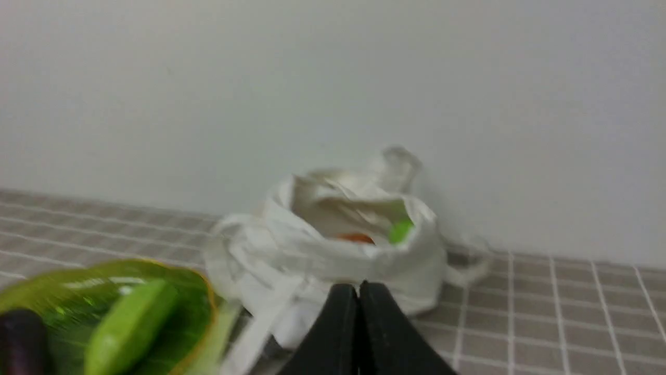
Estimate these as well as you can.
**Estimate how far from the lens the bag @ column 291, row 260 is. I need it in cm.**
about 43.9cm

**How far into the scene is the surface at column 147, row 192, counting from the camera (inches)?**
about 28.1in

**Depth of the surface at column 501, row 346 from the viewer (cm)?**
about 44.2cm

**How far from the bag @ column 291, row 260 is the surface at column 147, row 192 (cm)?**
about 37.2cm

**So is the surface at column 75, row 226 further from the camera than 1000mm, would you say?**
nope

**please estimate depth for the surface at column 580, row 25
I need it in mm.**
about 465mm

